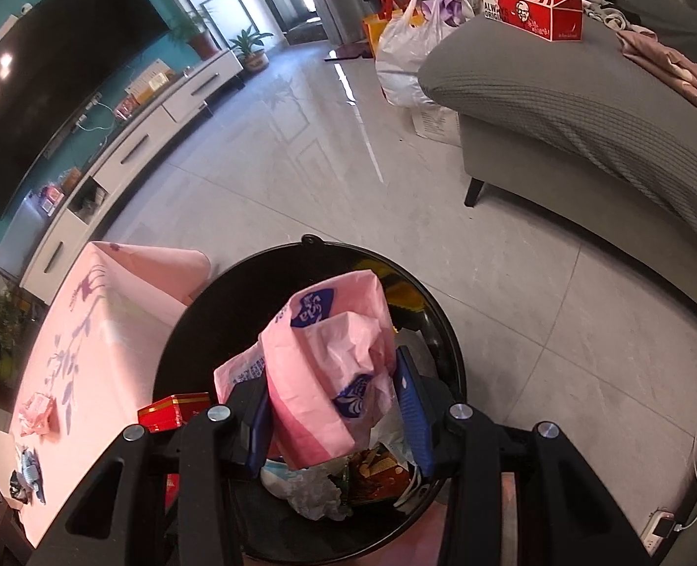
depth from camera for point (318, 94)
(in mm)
1262 millimetres.
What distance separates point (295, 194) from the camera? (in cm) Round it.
92 centimetres.
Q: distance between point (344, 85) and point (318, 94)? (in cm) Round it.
13 centimetres.
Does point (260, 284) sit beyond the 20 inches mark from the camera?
No.
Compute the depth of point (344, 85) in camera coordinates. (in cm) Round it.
123 centimetres.
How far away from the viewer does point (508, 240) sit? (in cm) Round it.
62 centimetres.
